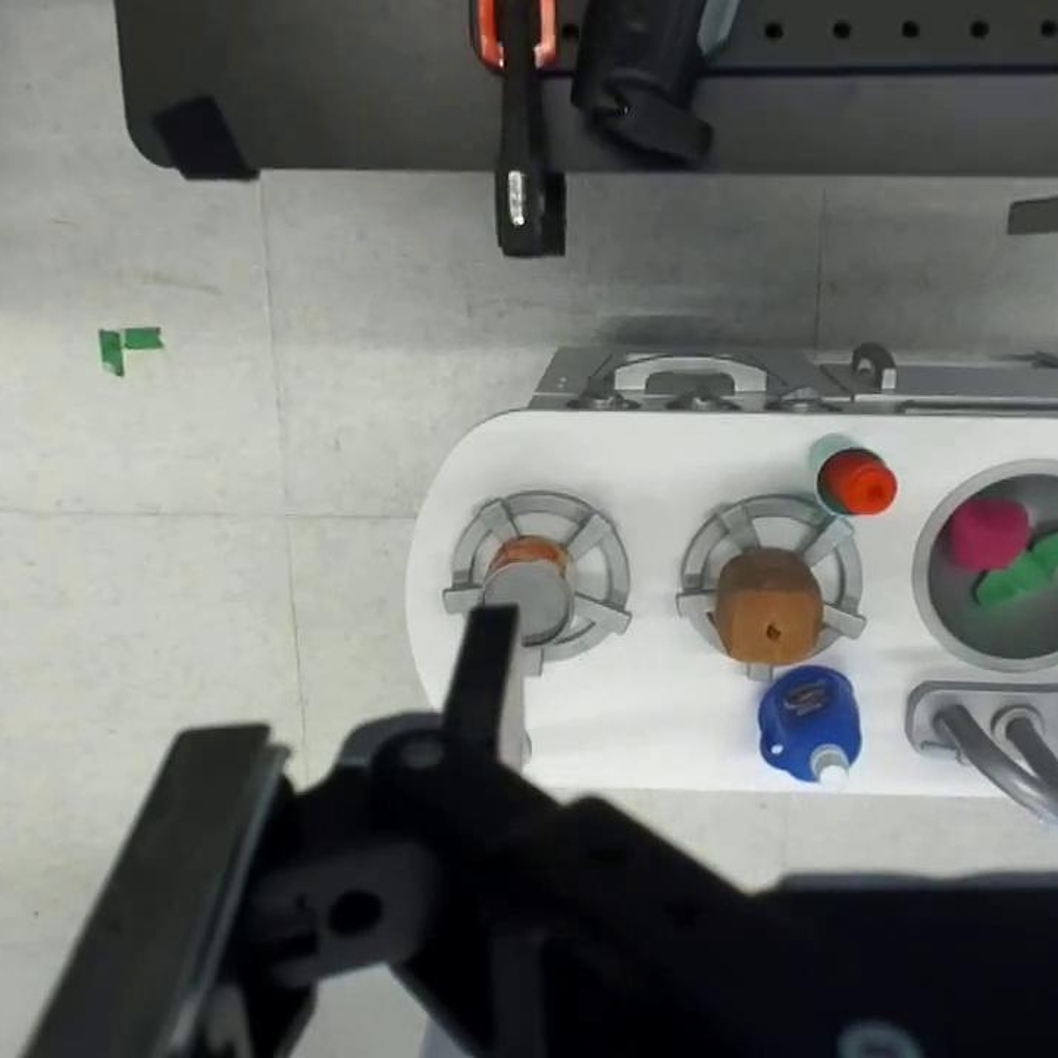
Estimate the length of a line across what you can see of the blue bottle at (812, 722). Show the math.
True size ≈ 7.4 cm
Opposite edges: (760, 725), (860, 720)
Size in the image = √((860 - 760)² + (725 - 720)²) = 100 px
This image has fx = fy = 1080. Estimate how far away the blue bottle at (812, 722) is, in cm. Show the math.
Depth = focal length × true size / size in the image = 1080 × 7.4 / 100 = 79.9 cm
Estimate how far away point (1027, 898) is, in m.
0.096
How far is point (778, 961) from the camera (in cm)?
7.7
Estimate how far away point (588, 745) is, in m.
0.853
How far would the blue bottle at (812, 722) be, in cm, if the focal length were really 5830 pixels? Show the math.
Depth = focal length × true size / size in the image = 5830 × 7.4 / 100 = 431.4 cm
